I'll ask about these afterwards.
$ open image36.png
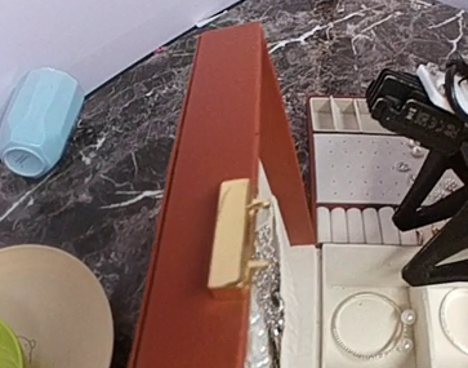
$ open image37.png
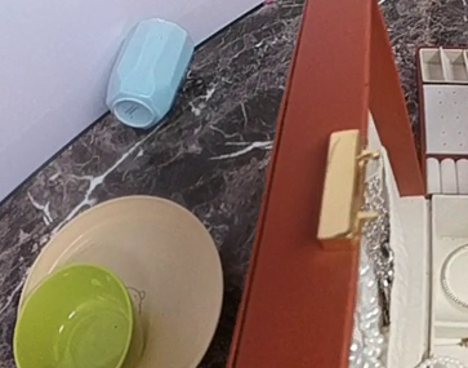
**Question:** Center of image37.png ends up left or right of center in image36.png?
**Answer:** left

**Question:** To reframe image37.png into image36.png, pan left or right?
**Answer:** right

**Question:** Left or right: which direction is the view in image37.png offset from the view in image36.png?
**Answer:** left

